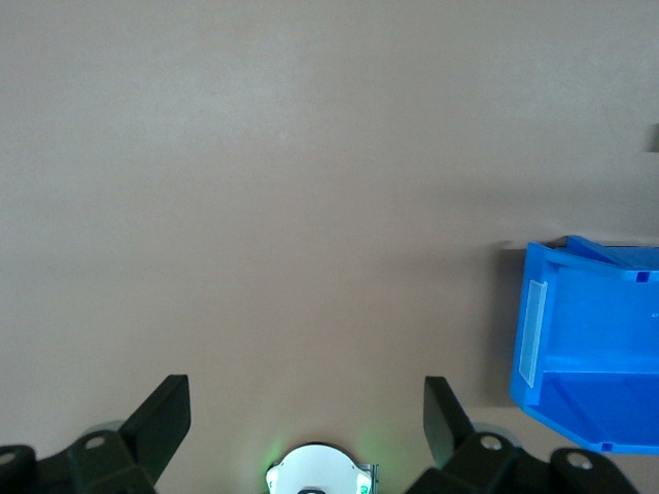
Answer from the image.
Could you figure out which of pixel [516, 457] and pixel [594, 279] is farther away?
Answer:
pixel [594, 279]
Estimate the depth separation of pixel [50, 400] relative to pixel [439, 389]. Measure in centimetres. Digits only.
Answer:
58.5
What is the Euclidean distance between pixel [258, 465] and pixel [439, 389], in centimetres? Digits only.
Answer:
70.0
